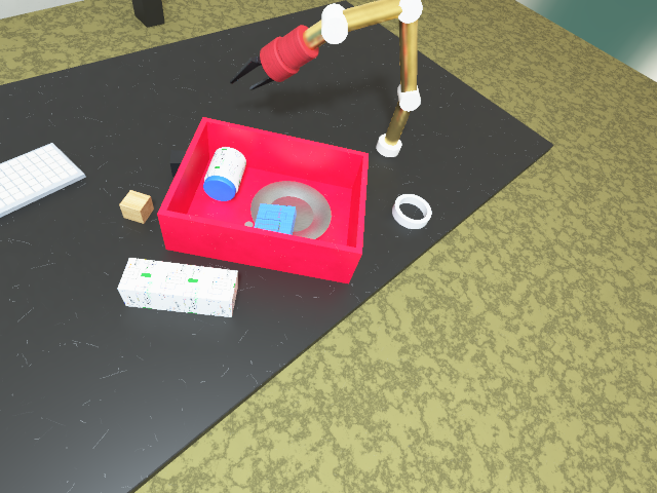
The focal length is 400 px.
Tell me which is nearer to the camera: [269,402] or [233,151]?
[233,151]

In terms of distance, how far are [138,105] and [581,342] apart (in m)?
2.105

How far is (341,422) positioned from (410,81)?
1204 millimetres

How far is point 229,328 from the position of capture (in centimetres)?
78.0

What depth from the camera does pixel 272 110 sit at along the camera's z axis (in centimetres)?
118.1

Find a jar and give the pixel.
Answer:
(224, 174)

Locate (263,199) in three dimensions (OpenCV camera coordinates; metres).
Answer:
(-0.157, -0.112, 0.962)

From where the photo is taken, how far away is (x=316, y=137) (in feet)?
3.773

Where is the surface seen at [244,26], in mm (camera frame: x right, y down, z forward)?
(-297, -782, 1418)

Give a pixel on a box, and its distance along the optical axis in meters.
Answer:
(179,288), 0.731 meters

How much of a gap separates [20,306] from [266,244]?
459 millimetres

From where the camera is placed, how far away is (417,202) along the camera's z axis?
1.057 metres

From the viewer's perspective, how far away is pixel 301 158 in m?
0.987

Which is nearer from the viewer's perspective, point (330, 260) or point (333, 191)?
point (330, 260)

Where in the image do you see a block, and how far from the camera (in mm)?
(137, 206), 846 mm

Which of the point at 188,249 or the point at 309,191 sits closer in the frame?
the point at 188,249

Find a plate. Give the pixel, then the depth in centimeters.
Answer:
(305, 202), 99.1 centimeters

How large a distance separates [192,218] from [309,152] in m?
0.343

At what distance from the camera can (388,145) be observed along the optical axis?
1.134 m

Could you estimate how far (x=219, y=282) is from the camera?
0.752 metres

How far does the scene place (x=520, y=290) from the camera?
2.037 metres
